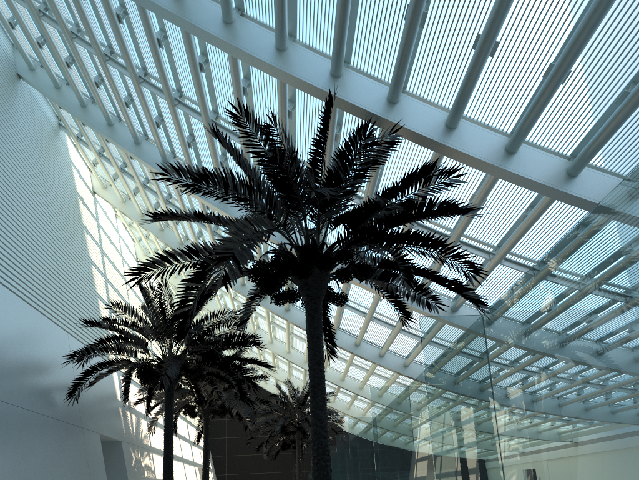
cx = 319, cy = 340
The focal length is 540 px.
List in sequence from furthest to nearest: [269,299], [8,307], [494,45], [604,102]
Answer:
1. [604,102]
2. [269,299]
3. [8,307]
4. [494,45]

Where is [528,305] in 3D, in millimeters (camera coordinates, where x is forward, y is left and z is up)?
(3478, -1334, 226)

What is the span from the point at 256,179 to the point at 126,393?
6.21 m

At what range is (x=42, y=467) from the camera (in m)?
10.7

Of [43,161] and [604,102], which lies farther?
[604,102]

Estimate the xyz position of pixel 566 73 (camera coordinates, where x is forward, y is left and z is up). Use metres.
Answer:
(6.55, -2.97, 3.22)

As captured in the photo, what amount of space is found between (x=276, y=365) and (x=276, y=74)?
79.7ft

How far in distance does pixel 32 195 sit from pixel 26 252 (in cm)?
223

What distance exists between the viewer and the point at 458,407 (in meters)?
4.08

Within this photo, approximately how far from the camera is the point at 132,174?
56.1ft

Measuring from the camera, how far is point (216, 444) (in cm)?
3697

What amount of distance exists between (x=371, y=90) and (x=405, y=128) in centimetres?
81

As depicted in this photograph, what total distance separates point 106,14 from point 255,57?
3924 mm

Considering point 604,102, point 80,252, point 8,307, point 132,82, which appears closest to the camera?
point 8,307

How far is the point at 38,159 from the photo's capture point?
49.9ft

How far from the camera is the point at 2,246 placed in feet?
37.2

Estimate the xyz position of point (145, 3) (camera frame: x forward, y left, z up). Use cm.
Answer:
(865, 277, 537)

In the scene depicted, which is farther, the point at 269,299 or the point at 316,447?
the point at 269,299

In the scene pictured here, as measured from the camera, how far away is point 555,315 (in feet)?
10.3

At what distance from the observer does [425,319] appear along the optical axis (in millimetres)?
4265

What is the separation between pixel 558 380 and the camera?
10.2 feet

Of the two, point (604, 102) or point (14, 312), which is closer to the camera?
point (14, 312)

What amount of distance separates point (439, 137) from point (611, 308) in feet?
20.4
